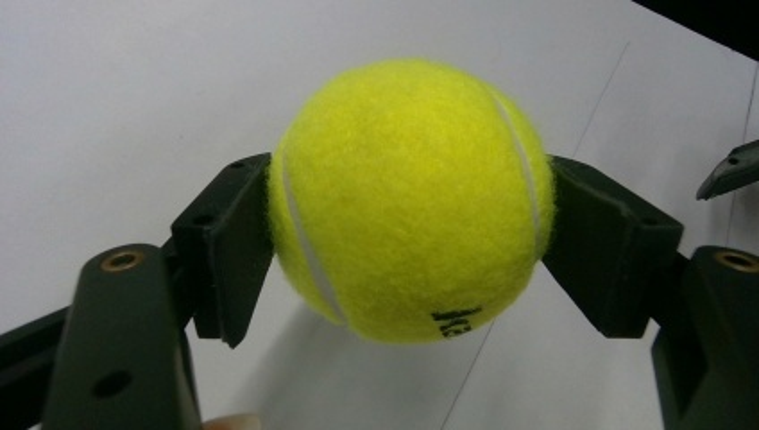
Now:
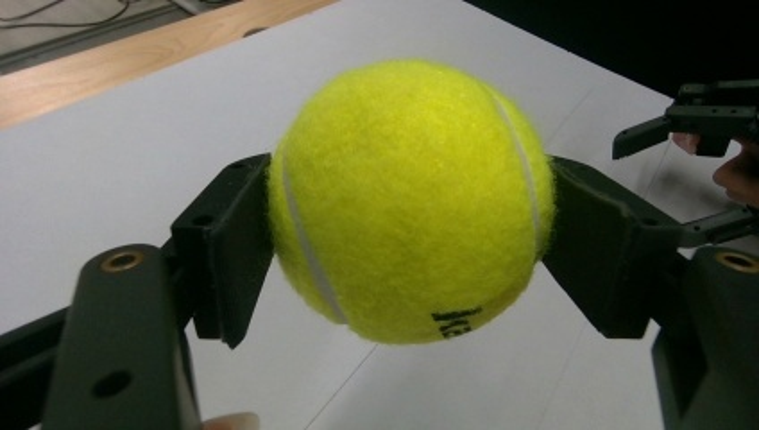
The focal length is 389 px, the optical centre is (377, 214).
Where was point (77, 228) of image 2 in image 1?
out of view
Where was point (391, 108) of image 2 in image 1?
moved
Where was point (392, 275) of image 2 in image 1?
moved
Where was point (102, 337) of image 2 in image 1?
on the gripper
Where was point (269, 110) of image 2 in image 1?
[86, 129]
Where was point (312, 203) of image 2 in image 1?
moved
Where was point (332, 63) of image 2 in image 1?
[215, 18]
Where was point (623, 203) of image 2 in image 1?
on the gripper
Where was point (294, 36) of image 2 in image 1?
out of view
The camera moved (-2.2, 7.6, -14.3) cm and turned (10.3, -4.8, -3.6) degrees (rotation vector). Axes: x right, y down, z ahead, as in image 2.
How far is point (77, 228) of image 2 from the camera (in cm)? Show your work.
Same point in image 1: out of view, so can't triangulate
Depth by eye ≈ 23.7 cm
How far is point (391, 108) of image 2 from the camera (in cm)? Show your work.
Same point in image 1: it moved, so can't triangulate
Depth by eye ≈ 7.8 cm
